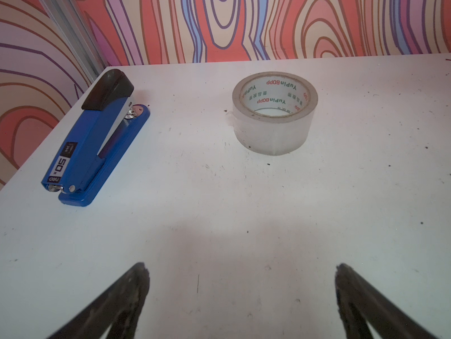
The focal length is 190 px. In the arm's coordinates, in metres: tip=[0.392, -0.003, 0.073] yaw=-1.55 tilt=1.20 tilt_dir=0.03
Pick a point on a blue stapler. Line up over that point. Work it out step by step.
Blue stapler: at (95, 137)
Going straight down, the gripper lands at: (240, 297)
Error right in the image ≈ -0.150 m
Error up in the image ≈ 0.129 m
Image right, in the arm's axes = (cos(yaw), sin(yaw)) = (cos(-1.55), sin(-1.55)) = (0.021, -1.000)
Image up, in the arm's axes = (-sin(yaw), cos(yaw)) = (1.000, 0.021)
Move = error right × image right + error up × image up = -0.150 × (0.021, -1.000) + 0.129 × (1.000, 0.021) = (0.126, 0.153) m
Goal = tip + move = (0.392, -0.003) + (0.126, 0.153) = (0.518, 0.150) m
Distance to move = √(0.126² + 0.153²) = 0.198 m
Lined up before the move (within 0.02 m)? 0.198 ≥ 0.02, so no
